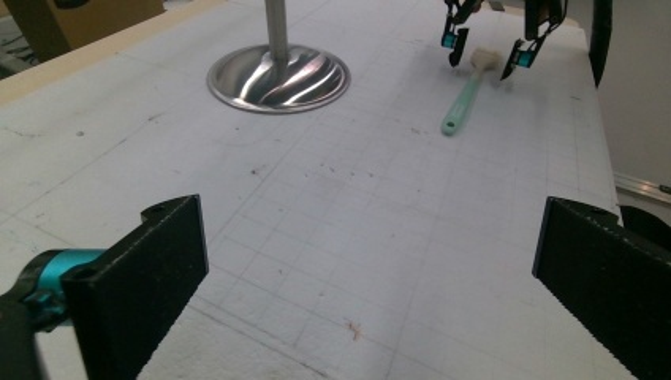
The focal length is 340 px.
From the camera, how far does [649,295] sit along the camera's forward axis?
64 mm

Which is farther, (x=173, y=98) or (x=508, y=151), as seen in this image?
(x=173, y=98)

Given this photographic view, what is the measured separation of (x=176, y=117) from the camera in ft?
1.00

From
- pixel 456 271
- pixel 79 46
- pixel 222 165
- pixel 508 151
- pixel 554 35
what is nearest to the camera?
pixel 456 271

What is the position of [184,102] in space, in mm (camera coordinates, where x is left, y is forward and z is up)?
(142, 322, 83)

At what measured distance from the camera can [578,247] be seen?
8.0 cm

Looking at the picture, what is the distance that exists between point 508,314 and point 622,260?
140 millimetres

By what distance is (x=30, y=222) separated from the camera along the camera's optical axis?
0.714ft

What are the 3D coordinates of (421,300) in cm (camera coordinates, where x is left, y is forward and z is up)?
(-4.9, 19.4, -6.2)

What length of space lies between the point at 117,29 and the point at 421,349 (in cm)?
179.8

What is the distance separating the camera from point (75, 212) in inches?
8.84

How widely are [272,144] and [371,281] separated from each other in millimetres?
142

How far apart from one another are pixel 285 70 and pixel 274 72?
12mm

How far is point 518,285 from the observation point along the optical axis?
0.20m

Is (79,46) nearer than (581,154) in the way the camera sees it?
No

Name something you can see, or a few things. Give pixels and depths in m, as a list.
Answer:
- green handle [461,100]: 0.344 m

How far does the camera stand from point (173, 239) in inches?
3.03

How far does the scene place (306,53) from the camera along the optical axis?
389mm
